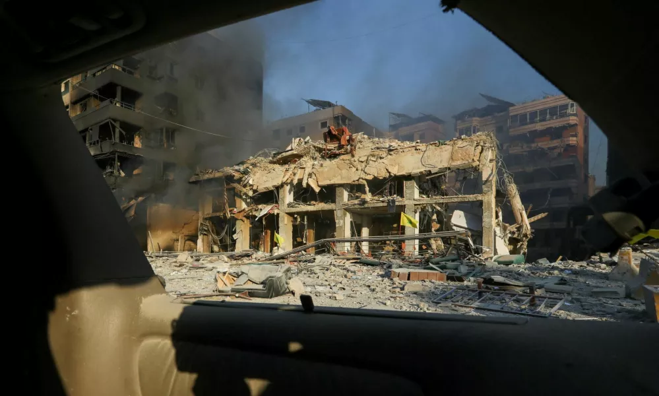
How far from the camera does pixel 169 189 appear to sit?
28.3 m

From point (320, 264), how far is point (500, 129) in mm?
31887

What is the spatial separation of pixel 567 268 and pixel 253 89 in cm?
3494

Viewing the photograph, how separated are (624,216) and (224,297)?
25.4 feet

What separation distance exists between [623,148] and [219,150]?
114 feet

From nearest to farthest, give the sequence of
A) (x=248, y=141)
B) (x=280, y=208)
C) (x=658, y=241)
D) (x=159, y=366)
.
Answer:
(x=159, y=366) < (x=658, y=241) < (x=280, y=208) < (x=248, y=141)

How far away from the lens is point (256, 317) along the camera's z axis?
2.17 m

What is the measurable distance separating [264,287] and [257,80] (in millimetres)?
35658

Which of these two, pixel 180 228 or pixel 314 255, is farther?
pixel 180 228

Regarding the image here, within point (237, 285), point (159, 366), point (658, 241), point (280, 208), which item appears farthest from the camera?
point (280, 208)

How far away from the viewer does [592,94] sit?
3.37 feet

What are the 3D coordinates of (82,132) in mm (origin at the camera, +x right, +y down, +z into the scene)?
(-19185, -5053, 28953)

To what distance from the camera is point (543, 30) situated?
3.19 ft

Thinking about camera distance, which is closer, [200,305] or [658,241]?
[200,305]

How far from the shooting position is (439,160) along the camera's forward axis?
18.4m

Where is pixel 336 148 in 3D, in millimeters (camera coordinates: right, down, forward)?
(424, -2873, 21766)

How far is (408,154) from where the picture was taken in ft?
63.3

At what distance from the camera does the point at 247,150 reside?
38.6 metres

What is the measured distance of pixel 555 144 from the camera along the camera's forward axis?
104 ft

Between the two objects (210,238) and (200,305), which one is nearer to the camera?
(200,305)

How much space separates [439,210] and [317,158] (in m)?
7.60

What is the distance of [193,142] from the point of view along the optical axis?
3203 centimetres

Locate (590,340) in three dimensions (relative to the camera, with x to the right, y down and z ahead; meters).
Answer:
(0.98, 0.53, 1.39)
